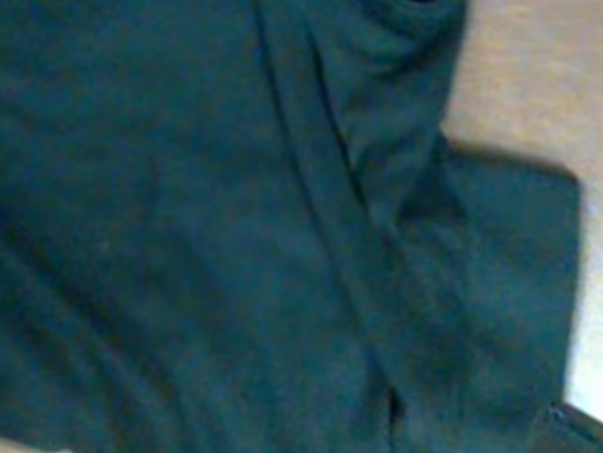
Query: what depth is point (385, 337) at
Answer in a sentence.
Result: From where the picture was taken, point (385, 337) is about 39 cm away.
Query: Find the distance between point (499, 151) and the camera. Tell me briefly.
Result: The range from the camera to point (499, 151) is 39 cm.
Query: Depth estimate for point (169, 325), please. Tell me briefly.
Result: By my estimate, point (169, 325) is 43 cm from the camera.
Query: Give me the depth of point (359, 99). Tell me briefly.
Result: The distance from the camera to point (359, 99) is 39 cm.
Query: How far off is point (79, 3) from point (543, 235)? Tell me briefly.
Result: The straight-line distance between point (543, 235) and point (79, 3) is 34 cm.
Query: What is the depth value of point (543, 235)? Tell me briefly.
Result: Looking through the camera, point (543, 235) is about 38 cm away.
